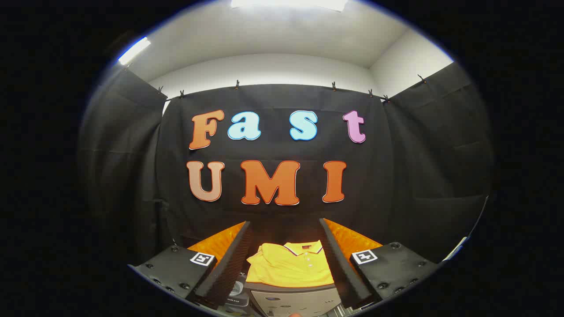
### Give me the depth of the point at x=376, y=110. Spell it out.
one hundred six centimetres

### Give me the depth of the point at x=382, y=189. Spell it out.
ninety-six centimetres

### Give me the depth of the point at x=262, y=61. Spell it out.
one hundred thirty-five centimetres

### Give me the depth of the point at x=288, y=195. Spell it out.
eighty-nine centimetres

